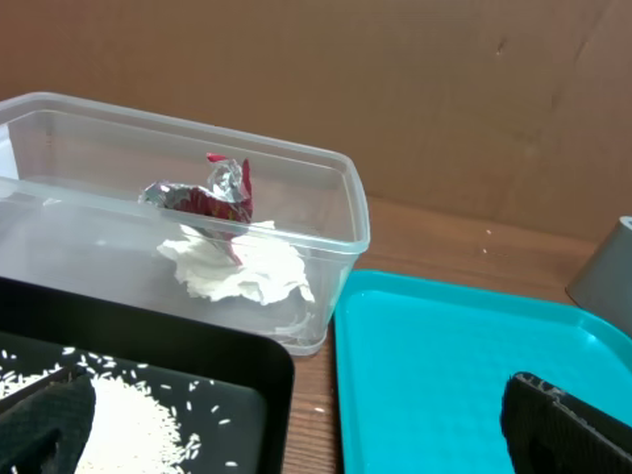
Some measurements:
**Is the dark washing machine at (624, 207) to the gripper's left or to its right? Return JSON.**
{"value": null}

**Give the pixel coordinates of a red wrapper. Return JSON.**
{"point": [217, 195]}

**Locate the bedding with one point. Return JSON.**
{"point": null}

